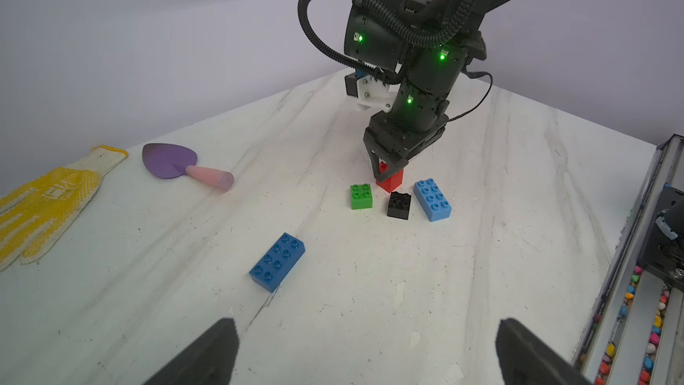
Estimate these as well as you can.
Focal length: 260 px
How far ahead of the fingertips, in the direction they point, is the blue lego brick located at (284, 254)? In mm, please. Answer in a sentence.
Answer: The forward offset of the blue lego brick located at (284, 254) from the gripper's fingertips along the gripper's axis is 196 millimetres.
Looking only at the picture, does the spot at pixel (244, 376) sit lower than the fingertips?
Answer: Yes.
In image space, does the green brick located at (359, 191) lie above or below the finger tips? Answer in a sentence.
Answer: The green brick located at (359, 191) appears above the finger tips in the camera image.
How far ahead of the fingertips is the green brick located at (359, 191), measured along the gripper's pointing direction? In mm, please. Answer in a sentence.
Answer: The axial distance from the jaws to the green brick located at (359, 191) is 306 millimetres.
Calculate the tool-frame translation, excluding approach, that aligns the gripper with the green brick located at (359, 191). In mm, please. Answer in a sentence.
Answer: The sideways and vertical offset from the gripper's axis to the green brick located at (359, 191) is 20 millimetres to the left and 111 millimetres down.
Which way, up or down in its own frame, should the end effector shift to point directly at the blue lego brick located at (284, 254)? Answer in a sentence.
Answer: To aim directly at the blue lego brick located at (284, 254), the end effector must shift, in its own frame, down.
